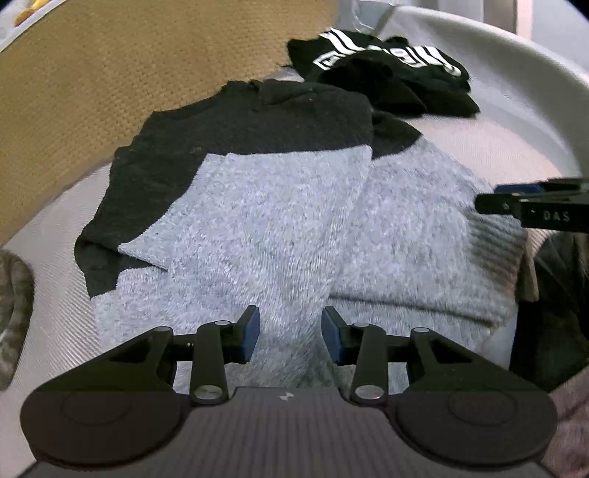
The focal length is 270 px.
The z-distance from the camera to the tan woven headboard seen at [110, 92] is 419mm.
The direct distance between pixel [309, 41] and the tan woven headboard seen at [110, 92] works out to 460mm.
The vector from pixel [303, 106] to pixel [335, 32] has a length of 346mm.
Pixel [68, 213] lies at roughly 365mm from the camera.
